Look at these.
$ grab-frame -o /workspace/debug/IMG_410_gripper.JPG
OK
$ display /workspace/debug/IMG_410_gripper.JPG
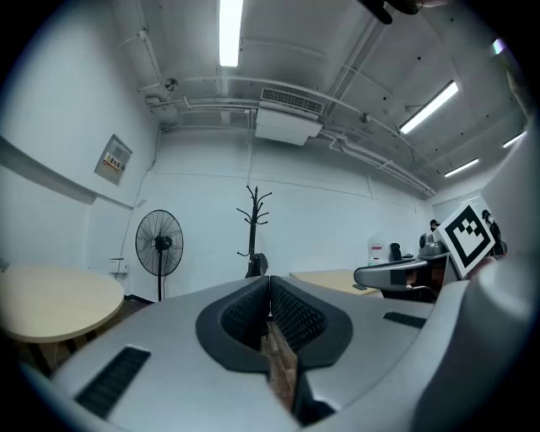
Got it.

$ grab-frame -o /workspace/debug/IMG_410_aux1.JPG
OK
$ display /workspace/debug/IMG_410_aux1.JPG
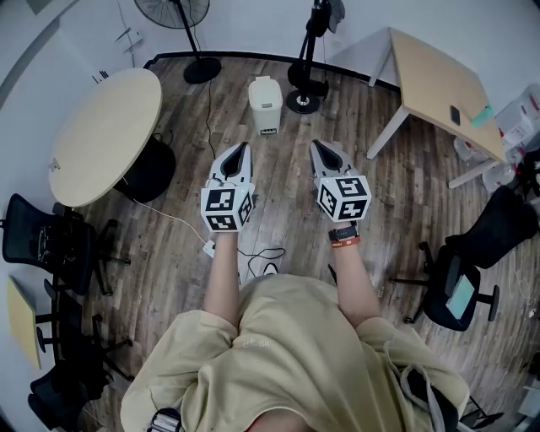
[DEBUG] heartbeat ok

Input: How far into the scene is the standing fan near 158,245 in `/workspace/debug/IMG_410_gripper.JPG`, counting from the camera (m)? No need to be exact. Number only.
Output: 1.3
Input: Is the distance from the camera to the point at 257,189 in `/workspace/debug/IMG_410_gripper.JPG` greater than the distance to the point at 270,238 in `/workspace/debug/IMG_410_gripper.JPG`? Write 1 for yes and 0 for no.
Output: 0
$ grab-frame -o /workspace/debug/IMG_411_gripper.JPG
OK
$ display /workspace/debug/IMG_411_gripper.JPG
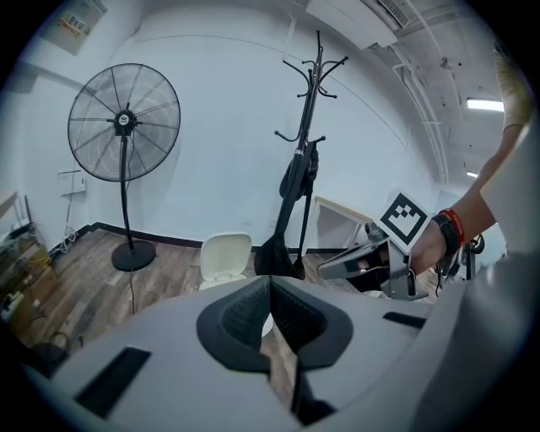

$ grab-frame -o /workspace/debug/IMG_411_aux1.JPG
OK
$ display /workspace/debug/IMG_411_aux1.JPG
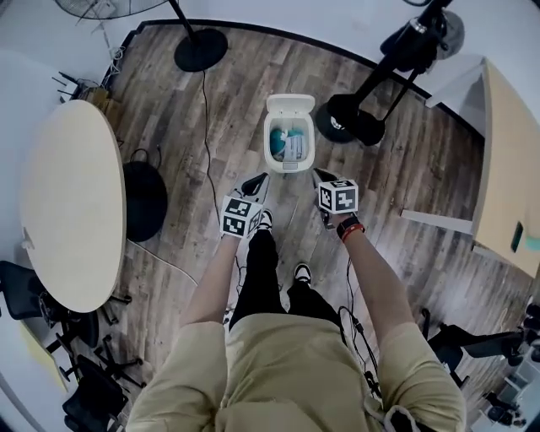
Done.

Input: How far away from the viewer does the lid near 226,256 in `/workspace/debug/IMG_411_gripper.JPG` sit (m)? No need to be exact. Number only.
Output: 0.5
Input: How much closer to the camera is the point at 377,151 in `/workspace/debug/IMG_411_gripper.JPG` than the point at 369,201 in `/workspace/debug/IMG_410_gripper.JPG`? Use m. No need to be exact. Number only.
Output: 1.0
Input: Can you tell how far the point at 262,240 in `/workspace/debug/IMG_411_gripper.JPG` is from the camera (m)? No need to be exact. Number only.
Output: 1.4
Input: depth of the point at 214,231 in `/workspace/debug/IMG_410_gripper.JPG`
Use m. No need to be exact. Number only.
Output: 1.8
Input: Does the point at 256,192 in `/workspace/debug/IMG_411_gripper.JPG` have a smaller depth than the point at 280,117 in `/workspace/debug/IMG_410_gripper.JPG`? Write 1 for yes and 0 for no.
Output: 1
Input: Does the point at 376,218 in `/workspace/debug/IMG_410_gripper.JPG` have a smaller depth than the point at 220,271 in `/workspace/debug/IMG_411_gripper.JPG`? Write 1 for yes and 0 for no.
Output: 0
